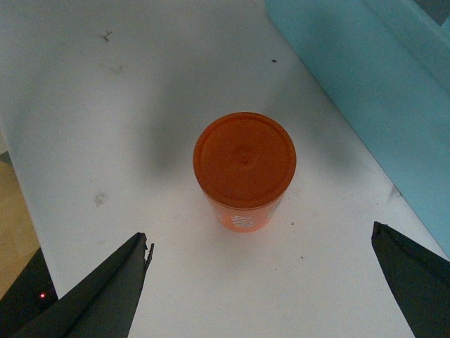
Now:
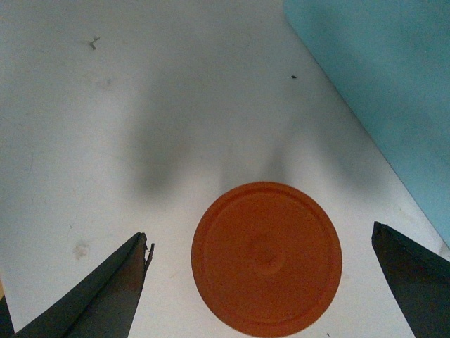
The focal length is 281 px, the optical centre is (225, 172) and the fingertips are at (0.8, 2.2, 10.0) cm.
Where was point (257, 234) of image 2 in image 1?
[238, 145]
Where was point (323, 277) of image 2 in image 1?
[282, 171]
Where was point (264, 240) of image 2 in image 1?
[243, 149]
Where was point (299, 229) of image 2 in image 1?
[267, 142]
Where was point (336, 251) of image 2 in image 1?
[292, 155]
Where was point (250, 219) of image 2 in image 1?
[233, 136]
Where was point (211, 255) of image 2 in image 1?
[206, 159]
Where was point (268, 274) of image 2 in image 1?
[245, 170]
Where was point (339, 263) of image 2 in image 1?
[294, 162]
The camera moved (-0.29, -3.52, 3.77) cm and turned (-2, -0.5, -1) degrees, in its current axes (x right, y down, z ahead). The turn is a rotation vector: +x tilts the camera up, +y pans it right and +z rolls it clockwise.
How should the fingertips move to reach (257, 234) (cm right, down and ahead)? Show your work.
In image 1: (238, 145)
Lens distortion: small
Corrected for the turn = (238, 145) rotated by (2, 0.5, 1) degrees = (241, 135)
Shift in y = 135 - 234 = -99 px
Pixels from centre = 135 - 172 = -37 px
Depth = (focal length * move down - pixels from centre * move ahead) / shift = (281 * (-3.52) - (-37) * 3.77) / (-99) = (-989.12 - (-139.49)) / (-99) = -849.63 / (-99) = 8.6 cm
Right of the camera = (x - centre x) * depth / focal length = (257 - 225) * 8.6 / 281 = 1.0 cm
Down from the camera = (y - centre y) * depth / focal length = (234 - 172) * 8.6 / 281 = 1.9 cm
Offset = (right, down, depth) - fingertips = (1.0, 1.9, 8.6) - (0.8, 2.2, 10.0) = (0.2, -0.3, -1.4) cm
Is that point where the fingertips would close? maybe
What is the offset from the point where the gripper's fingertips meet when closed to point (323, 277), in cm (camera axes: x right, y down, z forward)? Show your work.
In image 1: (282, 171)
Lens distortion: small
Corrected for the turn = (282, 171) rotated by (2, 0.5, 1) degrees = (285, 162)
Shift in y = 162 - 277 = -115 px
Pixels from centre = 162 - 172 = -10 px
Depth = (focal length * move down - pixels from centre * move ahead) / shift = (281 * (-3.52) - (-10) * 3.77) / (-115) = (-989.12 - (-37.7)) / (-115) = -951.42 / (-115) = 8.3 cm
Right of the camera = (x - centre x) * depth / focal length = (323 - 225) * 8.3 / 281 = 2.9 cm
Down from the camera = (y - centre y) * depth / focal length = (277 - 172) * 8.3 / 281 = 3.1 cm
Offset = (right, down, depth) - fingertips = (2.9, 3.1, 8.3) - (0.8, 2.2, 10.0) = (2.1, 0.9, -1.7) cm
Is that point where the fingertips would close? maybe
